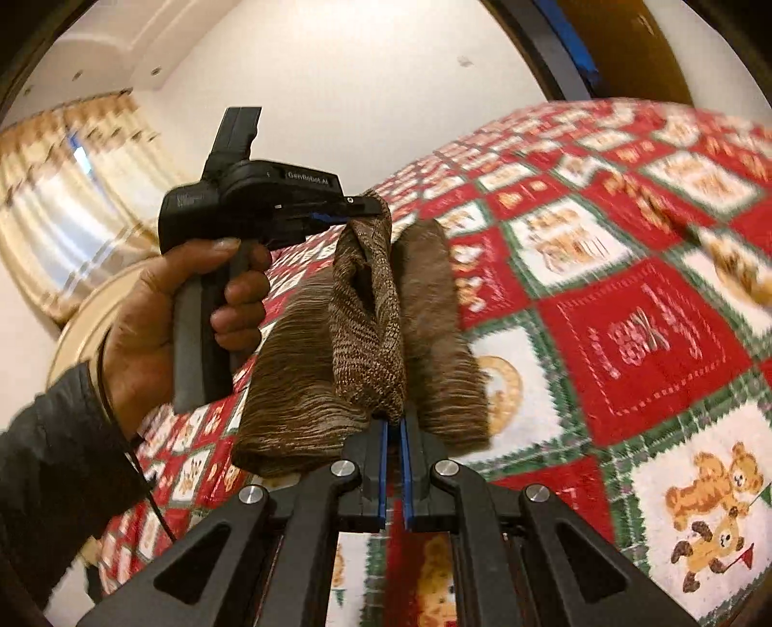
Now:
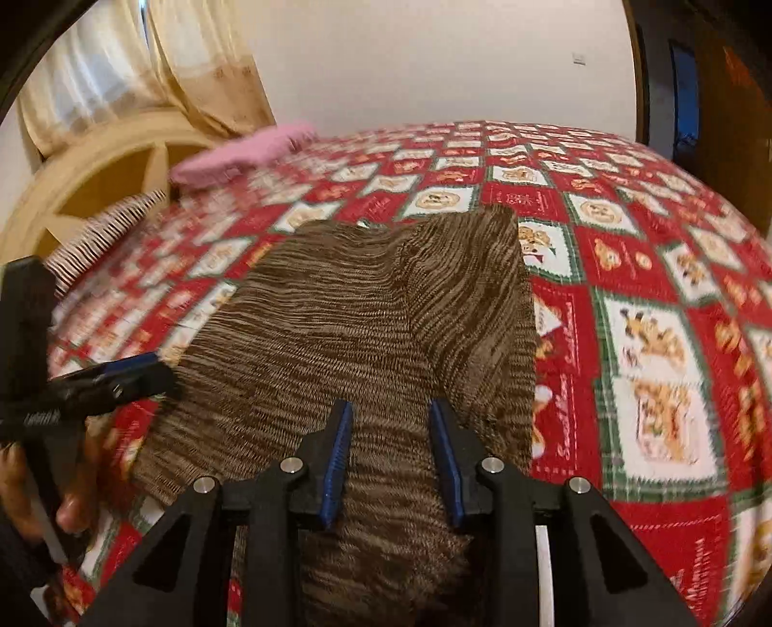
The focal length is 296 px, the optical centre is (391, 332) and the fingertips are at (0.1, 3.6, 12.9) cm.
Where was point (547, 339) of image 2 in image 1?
[473, 260]
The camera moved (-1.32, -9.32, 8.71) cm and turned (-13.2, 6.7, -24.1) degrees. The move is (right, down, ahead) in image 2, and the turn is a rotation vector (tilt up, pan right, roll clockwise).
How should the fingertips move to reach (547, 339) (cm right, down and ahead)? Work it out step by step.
Same point in image 1: (473, 260)
Lens distortion: noticeable, but triangulation still works here
Corrected for the turn = (473, 260) rotated by (13.2, -6.7, 24.1) degrees = (479, 224)
Disparity in y = 224 - 339 = -115 px
Pixels from centre = 224 - 332 = -108 px
Depth = (focal length * move down - pixels from centre * move ahead) / disparity = (296 * (-9.32) - (-108) * 8.71) / (-115) = (-2758.72 - (-940.68)) / (-115) = -1818.04 / (-115) = 15.8 cm
Right of the camera: about 9.3 cm
Down from the camera: about 0.4 cm
From the fingertips = (right, down, depth) - fingertips = (9.3, 0.4, 15.8) - (0.1, 3.6, 12.9) = (9.2, -3.2, 2.9) cm
Would the fingertips close on that exact spot? no
